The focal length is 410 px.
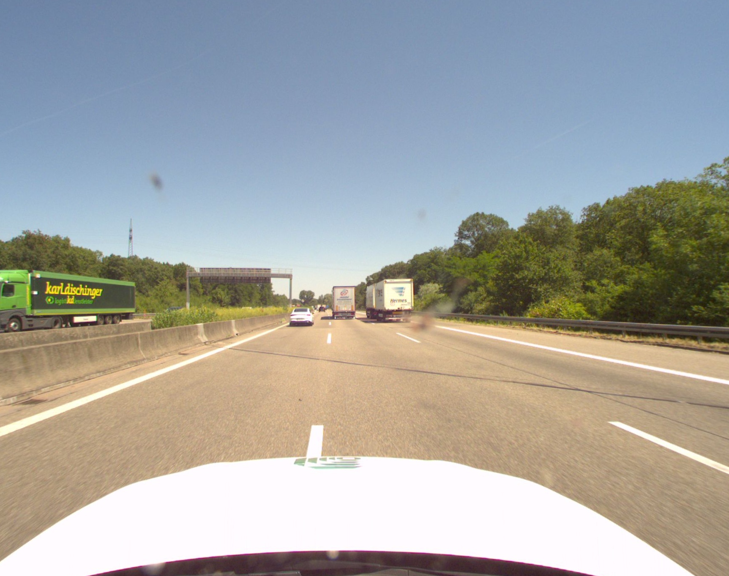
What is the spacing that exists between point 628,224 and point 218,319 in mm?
53285

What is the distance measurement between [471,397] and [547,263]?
31.5 meters

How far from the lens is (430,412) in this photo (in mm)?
5739

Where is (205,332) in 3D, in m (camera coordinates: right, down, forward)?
(-6.85, 1.88, 16.71)

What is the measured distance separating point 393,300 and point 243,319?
1444 cm

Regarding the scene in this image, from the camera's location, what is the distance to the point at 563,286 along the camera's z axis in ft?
123

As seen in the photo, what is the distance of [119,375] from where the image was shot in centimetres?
861

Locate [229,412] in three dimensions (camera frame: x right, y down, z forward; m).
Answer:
(-1.95, 1.75, 5.61)

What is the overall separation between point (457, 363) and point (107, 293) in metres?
32.5

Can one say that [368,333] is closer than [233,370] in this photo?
No

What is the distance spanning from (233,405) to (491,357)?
317 inches

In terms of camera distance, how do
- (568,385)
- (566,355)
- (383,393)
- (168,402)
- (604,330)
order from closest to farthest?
(168,402) → (383,393) → (568,385) → (566,355) → (604,330)

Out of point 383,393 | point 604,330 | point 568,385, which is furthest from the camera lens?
point 604,330

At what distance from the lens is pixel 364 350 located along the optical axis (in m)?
13.6

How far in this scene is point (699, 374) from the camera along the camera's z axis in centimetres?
946

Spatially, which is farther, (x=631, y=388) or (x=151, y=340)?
(x=151, y=340)

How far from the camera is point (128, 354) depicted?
10.1 metres

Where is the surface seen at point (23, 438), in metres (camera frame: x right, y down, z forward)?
(-3.99, 1.73, 4.32)

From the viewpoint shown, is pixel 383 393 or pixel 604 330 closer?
pixel 383 393

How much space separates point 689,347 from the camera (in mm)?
14191

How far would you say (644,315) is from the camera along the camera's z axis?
19520mm

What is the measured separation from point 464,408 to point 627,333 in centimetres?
1740

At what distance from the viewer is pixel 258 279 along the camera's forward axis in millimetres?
75009
